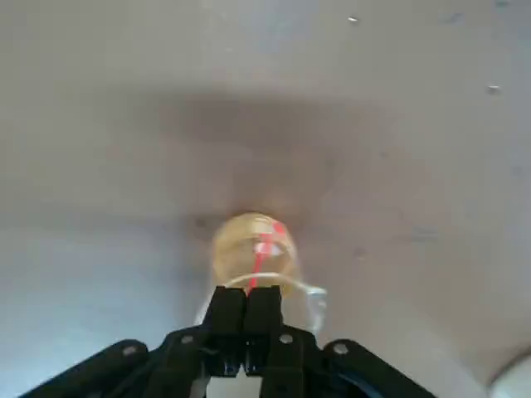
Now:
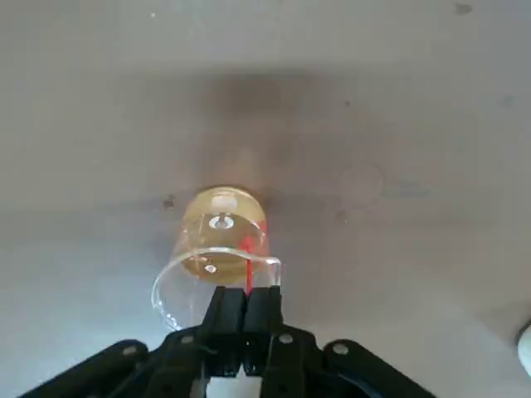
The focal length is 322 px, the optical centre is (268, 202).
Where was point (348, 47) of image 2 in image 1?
[391, 103]
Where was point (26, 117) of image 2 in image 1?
[76, 123]
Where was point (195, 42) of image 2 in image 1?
[257, 78]
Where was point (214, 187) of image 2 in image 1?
[247, 213]
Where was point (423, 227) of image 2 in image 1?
[428, 269]
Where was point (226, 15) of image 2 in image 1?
[291, 59]
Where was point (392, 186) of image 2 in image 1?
[408, 229]
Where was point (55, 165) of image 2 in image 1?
[93, 172]
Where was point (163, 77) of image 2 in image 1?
[220, 105]
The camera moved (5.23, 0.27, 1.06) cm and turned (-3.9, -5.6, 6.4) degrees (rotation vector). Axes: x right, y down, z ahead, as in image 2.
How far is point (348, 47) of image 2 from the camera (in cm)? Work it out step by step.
Match in image 1: (391, 103)
Lens distortion: small
With the camera's turn undone = (391, 103) rotated by (3.9, 5.6, -6.4) degrees = (418, 58)
Disparity in x = 418 − 348 = 70 px
Pixels from centre = 418 − 268 = 150 px
Depth = (focal length × move right − pixels from centre × move ahead) / disparity = (322 × 5.23 − 150 × 1.06) / 70 = (1684.06 − 159) / 70 = 1525.06 / 70 = 21.8 cm
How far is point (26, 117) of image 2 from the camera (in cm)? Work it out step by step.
Match in image 1: (76, 123)
Lens distortion: small
With the camera's turn undone = (76, 123) rotated by (3.9, 5.6, -6.4) degrees = (105, 124)
Disparity in x = 105 − 26 = 79 px
Pixels from centre = 105 − 268 = -163 px
Depth = (focal length × move right − pixels from centre × move ahead) / disparity = (322 × 5.23 − (-163) × 1.06) / 79 = (1684.06 − (-172.78)) / 79 = 1856.84 / 79 = 23.5 cm
